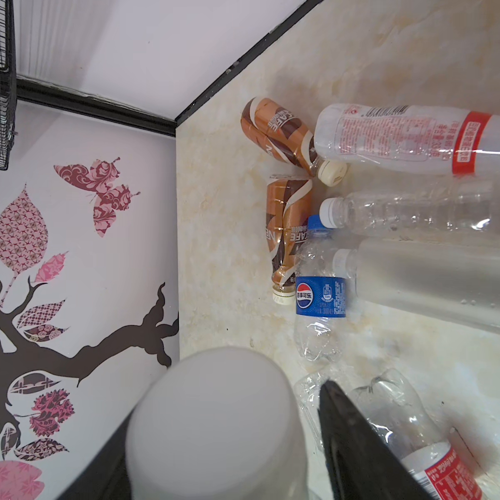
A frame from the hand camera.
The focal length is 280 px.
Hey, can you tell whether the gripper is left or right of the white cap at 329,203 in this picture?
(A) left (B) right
(A)
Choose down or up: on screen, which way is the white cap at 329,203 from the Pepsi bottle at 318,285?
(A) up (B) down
(A)
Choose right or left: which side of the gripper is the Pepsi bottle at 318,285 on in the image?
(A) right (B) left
(A)
